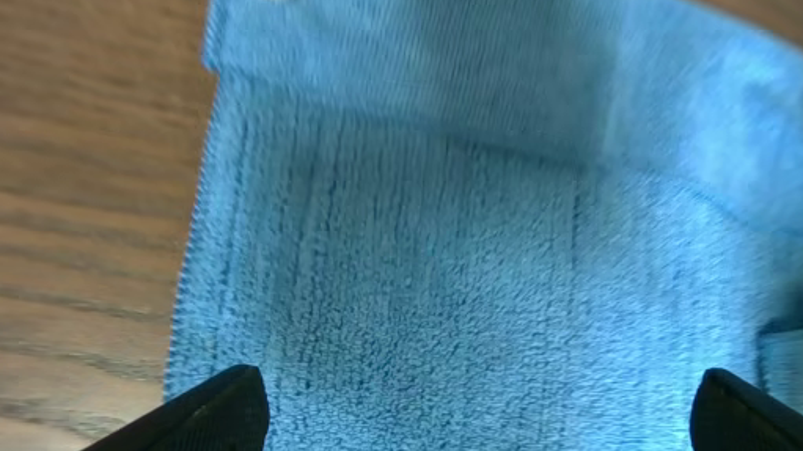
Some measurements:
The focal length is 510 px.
Would the centre of the photo get closer to the cloth at (546, 201) if the cloth at (546, 201) were nudged slightly leftward?
=> yes
If every pixel's y were replaced by height minus y, which side would the cloth at (546, 201) land on, right or left?
=> right
